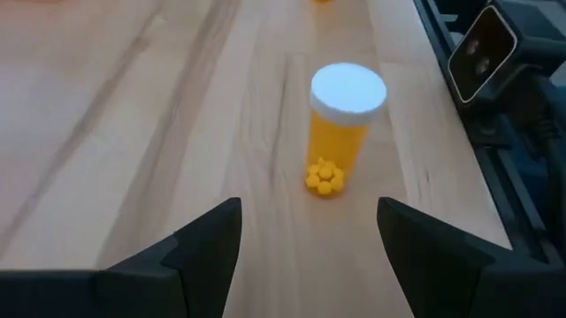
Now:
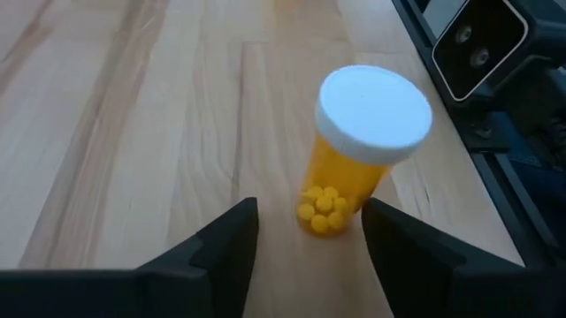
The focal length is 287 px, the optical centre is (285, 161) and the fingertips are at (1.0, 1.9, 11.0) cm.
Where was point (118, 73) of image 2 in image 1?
[193, 75]
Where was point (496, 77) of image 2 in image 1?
[496, 82]
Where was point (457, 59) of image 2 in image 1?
[467, 68]
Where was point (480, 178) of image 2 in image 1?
[480, 169]
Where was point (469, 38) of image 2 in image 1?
[476, 50]
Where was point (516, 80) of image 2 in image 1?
[511, 85]
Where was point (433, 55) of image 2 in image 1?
[449, 65]
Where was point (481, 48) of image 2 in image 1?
[484, 58]
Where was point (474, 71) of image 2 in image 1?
[478, 77]
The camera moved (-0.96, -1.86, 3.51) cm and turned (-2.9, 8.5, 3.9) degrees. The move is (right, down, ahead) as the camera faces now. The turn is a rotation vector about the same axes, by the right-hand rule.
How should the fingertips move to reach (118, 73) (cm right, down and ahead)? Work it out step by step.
Same point in image 1: (193, 75)
Lens distortion: small, but the point shifts too little to triangulate reliably
Estimated depth ≈ 14.7 cm
Right of the camera ≈ -8.7 cm
Down from the camera ≈ -4.6 cm
Offset = (right, down, depth) − fingertips = (-8.7, -4.6, 14.7) − (1.0, 1.9, 11.0) = (-9.7, -6.5, 3.7) cm
Between the fingers? no
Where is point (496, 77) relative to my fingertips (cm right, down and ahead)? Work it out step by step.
Same point in image 1: (496, 82)
Lens distortion: small
With the camera's turn undone = (496, 82) rotated by (2.9, -8.5, -3.9) degrees = (433, 62)
Parallax in x = 433 − 496 = -63 px
Pixels from centre = 433 − 285 = 148 px
Depth = (focal length × move right − pixels from centre × move ahead) / parallax = (287 × (-0.96) − 148 × 3.51) / (-63) = (-275.52 − 519.48) / (-63) = -795 / (-63) = 12.6 cm
Right of the camera ≈ 9.4 cm
Down from the camera ≈ -3.8 cm
Offset = (right, down, depth) − fingertips = (9.4, -3.8, 12.6) − (1.0, 1.9, 11.0) = (8.4, -5.7, 1.6) cm
Between the fingers? no
